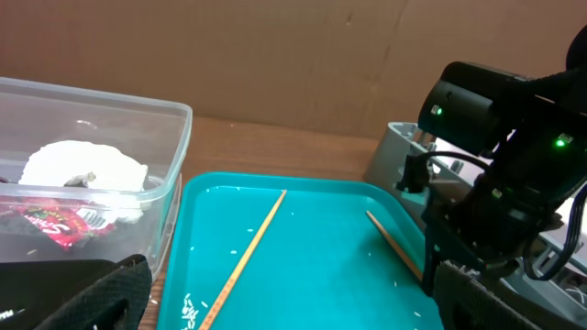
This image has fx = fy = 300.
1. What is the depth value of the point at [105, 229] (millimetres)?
223
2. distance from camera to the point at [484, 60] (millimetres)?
635
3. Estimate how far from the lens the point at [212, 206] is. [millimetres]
362
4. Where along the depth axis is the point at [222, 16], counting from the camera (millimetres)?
506
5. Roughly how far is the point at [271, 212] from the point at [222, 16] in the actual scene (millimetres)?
353
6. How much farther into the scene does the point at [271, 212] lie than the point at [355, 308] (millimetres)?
92
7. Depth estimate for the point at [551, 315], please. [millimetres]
61
